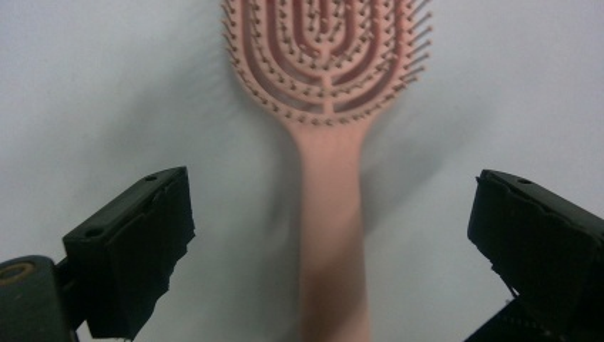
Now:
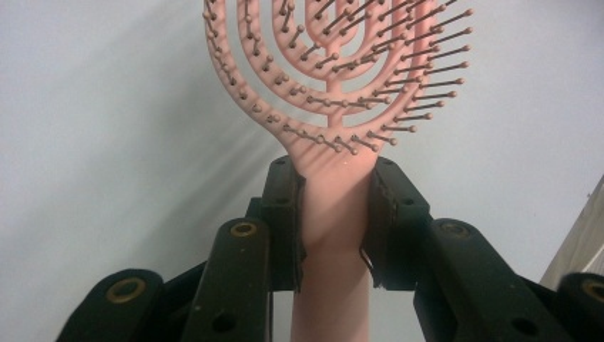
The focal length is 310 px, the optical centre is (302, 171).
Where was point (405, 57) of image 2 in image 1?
moved
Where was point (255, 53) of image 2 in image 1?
moved
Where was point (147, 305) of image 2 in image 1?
on the gripper
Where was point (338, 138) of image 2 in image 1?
moved
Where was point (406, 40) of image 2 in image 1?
moved
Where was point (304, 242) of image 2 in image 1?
moved
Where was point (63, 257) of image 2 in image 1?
out of view
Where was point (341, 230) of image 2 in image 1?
moved
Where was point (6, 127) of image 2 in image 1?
out of view
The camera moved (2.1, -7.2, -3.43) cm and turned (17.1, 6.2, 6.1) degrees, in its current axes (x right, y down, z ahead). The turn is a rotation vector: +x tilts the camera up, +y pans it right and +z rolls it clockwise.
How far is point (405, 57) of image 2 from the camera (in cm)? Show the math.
In image 1: it moved, so can't triangulate
Depth by eye ≈ 8.2 cm
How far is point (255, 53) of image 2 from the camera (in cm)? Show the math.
In image 1: it moved, so can't triangulate
Depth by eye ≈ 8.1 cm
